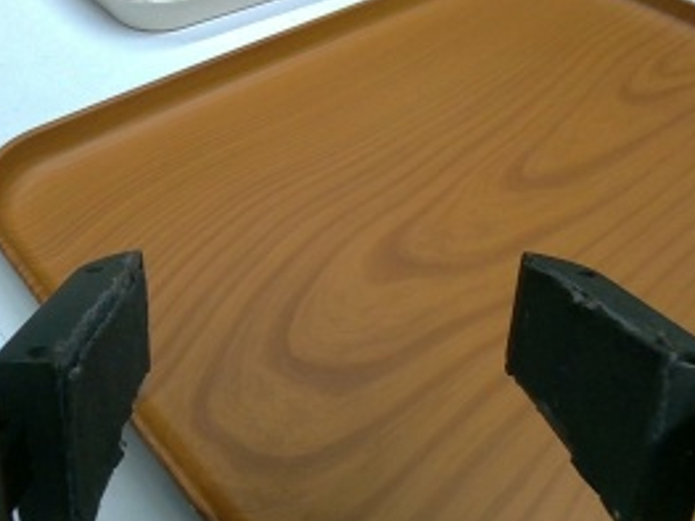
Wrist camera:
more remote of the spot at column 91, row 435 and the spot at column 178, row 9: spot at column 178, row 9
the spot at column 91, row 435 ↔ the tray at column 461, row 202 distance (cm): 18.0
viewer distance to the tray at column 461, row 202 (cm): 22.7
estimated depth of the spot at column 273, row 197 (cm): 21.2
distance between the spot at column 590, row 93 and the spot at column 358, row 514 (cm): 23.7
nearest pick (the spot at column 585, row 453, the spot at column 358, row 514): spot at column 585, row 453
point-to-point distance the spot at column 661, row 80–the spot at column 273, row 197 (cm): 22.4
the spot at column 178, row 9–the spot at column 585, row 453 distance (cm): 26.9
